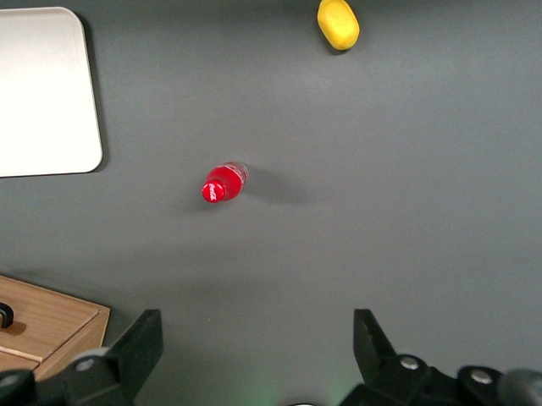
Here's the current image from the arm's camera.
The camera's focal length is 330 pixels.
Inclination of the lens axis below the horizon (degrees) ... 79
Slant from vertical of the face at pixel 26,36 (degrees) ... 89
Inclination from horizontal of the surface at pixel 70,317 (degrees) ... 87
